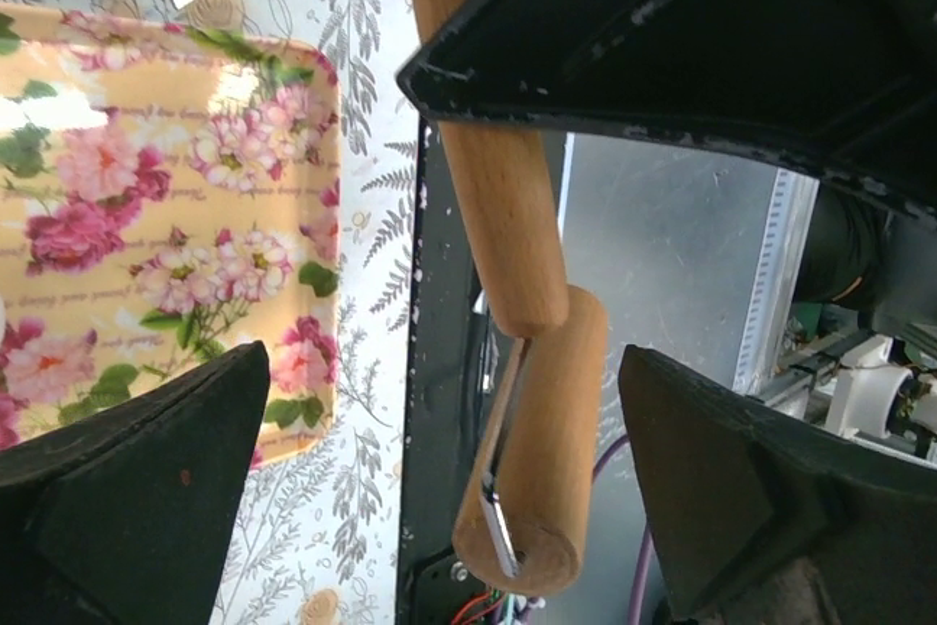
Q1. Is the brown handle at (495,154) leftward or rightward of the gripper?
A1. right

Q2. What's the approach-axis offset to the brown handle at (495,154) from the fingertips? I need it in inches. Number only.
A2. 1.1

